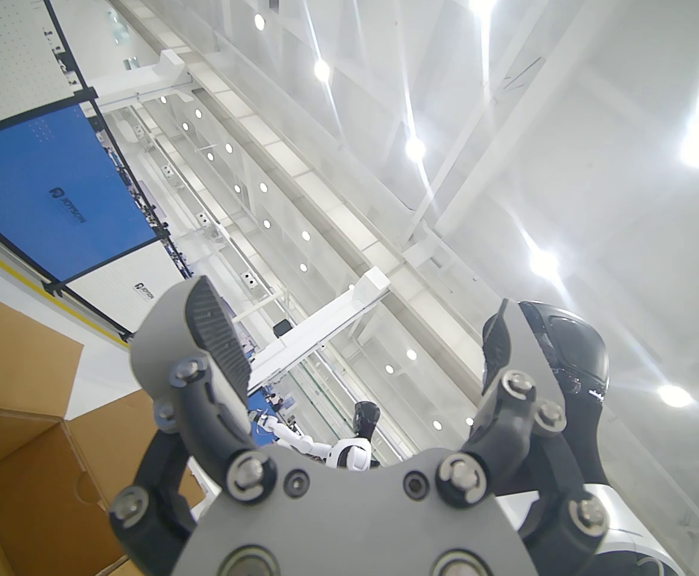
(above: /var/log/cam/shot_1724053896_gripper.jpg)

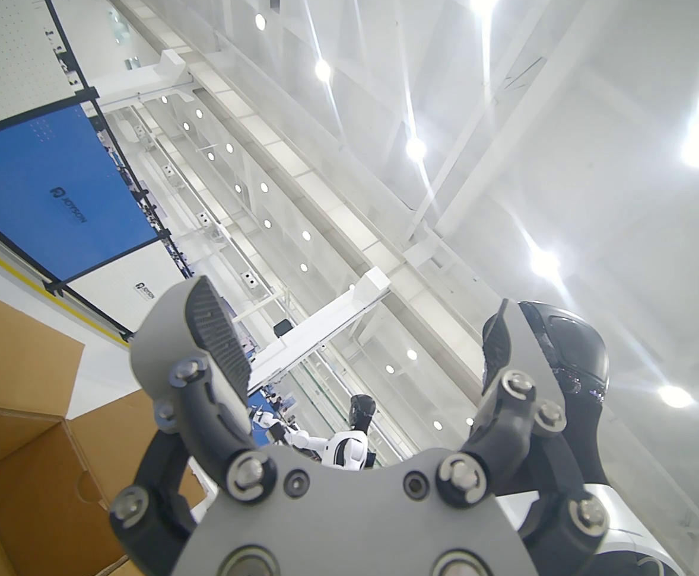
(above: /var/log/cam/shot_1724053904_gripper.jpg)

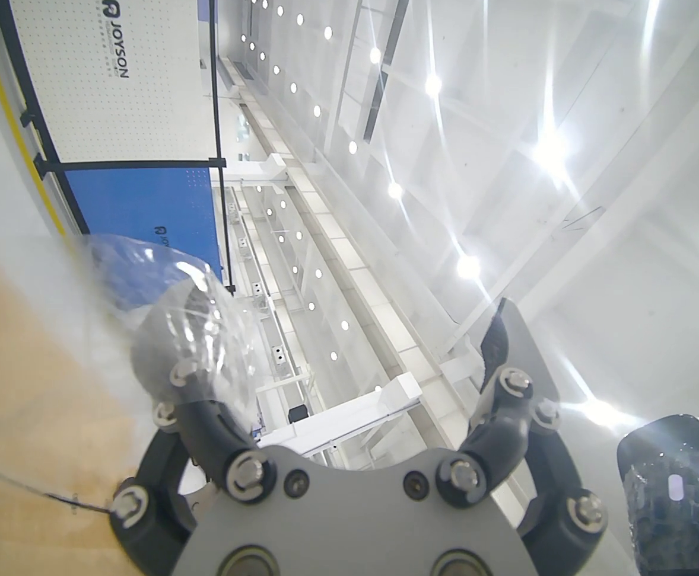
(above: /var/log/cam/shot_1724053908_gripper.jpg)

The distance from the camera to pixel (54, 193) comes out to 6 feet.
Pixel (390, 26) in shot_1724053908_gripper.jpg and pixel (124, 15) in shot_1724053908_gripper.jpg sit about 21 feet from each other.
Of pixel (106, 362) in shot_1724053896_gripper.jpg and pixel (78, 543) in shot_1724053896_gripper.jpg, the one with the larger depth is pixel (106, 362) in shot_1724053896_gripper.jpg.
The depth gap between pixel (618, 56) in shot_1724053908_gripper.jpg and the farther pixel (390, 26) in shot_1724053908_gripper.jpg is 9 feet.
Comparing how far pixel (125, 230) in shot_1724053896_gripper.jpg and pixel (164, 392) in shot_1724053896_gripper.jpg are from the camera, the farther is pixel (125, 230) in shot_1724053896_gripper.jpg.
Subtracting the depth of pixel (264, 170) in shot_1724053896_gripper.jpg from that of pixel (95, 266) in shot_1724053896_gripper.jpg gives -13 feet.
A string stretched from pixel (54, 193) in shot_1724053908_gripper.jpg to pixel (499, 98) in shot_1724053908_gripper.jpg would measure 19 feet.
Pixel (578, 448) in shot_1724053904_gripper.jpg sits 1 foot from the camera.
